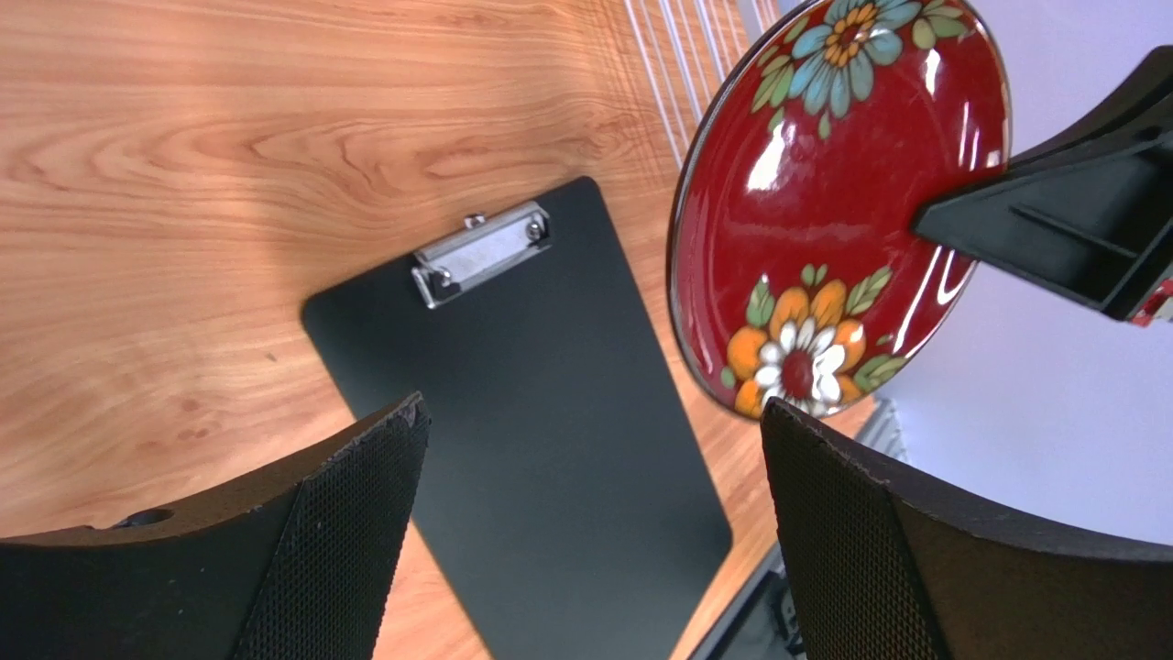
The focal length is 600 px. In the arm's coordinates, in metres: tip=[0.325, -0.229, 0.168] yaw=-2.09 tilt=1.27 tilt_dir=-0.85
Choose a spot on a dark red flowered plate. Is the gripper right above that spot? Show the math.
Dark red flowered plate: pixel (853, 125)
Going straight down, the gripper lands at: (329, 440)
Gap right in the image ≈ 0.085 m
Gap up in the image ≈ 0.104 m
Image right, in the arm's axes = (cos(yaw), sin(yaw)) = (cos(-2.09), sin(-2.09)) = (-0.496, -0.868)
Image up, in the arm's axes = (-sin(yaw), cos(yaw)) = (0.868, -0.496)
Move = gap right · image right + gap up · image up = 0.085 · (-0.496, -0.868) + 0.104 · (0.868, -0.496) = (0.048, -0.125) m
Goal = tip + move = (0.325, -0.229) + (0.048, -0.125) = (0.373, -0.354) m
Distance to move = √(0.048² + (-0.125)²) = 0.134 m
Lined up (within 0.02 m)? 0.134 ≥ 0.02, so no
